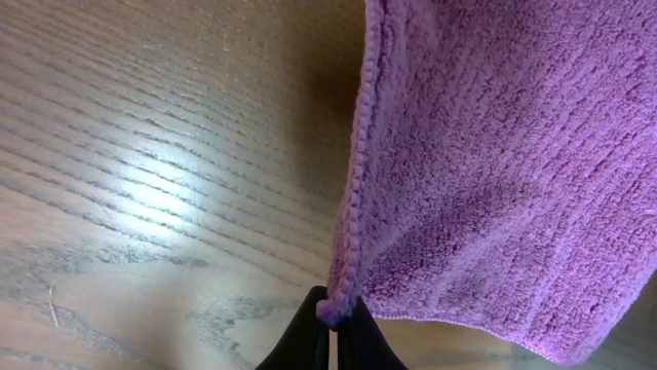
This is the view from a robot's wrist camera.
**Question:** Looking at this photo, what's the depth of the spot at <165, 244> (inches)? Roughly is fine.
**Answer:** Around 6 in

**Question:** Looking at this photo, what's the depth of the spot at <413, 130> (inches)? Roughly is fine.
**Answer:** Around 6 in

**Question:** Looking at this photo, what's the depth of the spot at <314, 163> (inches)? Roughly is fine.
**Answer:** Around 6 in

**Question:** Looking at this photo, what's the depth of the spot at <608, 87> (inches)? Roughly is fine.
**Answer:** Around 6 in

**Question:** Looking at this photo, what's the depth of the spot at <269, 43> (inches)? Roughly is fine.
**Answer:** Around 5 in

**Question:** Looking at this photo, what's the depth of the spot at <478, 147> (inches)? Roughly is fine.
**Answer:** Around 6 in

